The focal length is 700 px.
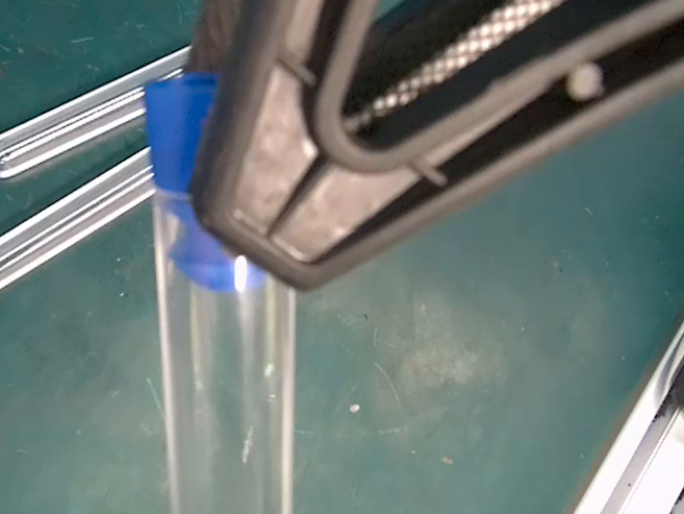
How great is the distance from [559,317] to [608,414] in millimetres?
46

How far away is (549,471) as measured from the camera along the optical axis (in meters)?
0.326

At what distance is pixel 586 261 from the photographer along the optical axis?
336 mm

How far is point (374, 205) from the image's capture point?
0.263 feet

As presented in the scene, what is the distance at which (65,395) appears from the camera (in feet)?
0.781

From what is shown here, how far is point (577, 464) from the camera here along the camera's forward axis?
0.332 metres

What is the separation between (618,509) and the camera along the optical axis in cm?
34.1

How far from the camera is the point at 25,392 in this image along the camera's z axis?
0.232m

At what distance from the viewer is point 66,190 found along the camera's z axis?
0.774ft

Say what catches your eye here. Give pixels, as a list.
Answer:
- clear test tube (226, 427)

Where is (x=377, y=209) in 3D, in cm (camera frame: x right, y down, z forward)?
(0.3, -0.5, 8.0)

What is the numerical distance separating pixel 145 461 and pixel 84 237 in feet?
0.253

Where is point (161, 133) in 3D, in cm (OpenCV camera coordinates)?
(-2.1, -1.3, 7.5)
